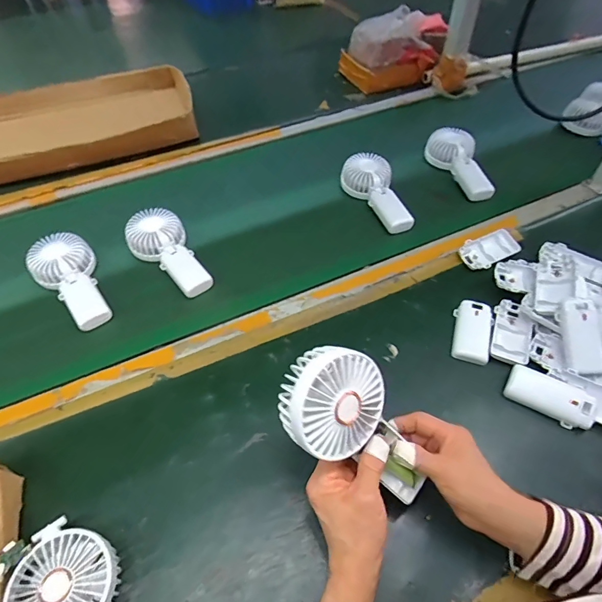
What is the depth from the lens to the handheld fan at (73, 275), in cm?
59.0
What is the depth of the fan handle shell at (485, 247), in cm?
62.8
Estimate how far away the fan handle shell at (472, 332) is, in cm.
53.9
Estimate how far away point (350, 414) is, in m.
0.325
